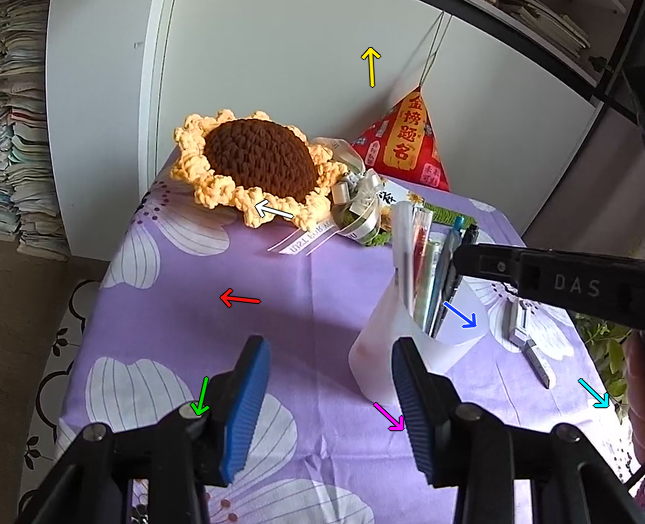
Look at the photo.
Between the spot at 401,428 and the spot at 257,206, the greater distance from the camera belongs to the spot at 257,206.
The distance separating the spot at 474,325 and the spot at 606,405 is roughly 31.5 cm.
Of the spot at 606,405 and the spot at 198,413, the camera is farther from the spot at 606,405.
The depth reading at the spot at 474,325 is 22.1 cm.
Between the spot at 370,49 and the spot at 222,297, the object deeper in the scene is the spot at 370,49.
